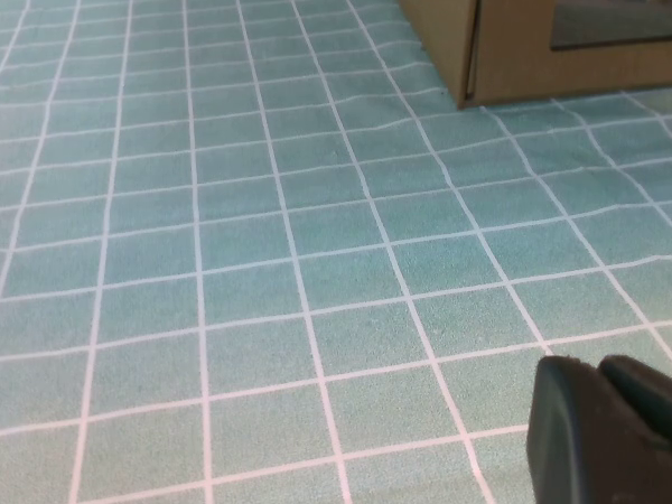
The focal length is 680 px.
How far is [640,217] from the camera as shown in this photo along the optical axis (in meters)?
0.318

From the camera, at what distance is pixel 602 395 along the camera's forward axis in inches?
3.92

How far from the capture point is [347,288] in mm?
295

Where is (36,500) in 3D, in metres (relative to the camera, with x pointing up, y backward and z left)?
(-0.082, -0.227, 0.099)

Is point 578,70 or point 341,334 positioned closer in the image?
point 341,334

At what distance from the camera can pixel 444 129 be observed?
0.388m

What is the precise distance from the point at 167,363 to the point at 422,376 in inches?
3.93

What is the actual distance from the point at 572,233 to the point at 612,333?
6.1 cm

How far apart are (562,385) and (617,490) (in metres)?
0.027

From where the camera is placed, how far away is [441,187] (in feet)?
1.134

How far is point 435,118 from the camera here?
15.62 inches

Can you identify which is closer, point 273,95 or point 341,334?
point 341,334

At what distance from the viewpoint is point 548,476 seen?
0.346ft

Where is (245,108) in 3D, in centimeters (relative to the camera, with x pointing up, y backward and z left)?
(8.9, -42.1, 5.5)

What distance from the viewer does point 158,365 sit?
0.878 ft

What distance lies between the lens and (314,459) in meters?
0.232

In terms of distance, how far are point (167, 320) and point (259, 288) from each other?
0.135 feet

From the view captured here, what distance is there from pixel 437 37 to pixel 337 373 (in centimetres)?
25.0

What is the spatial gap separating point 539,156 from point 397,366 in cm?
16.1

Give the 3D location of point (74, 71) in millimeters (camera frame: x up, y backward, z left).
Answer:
(125, -475, 180)

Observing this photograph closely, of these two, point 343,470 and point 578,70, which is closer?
point 343,470
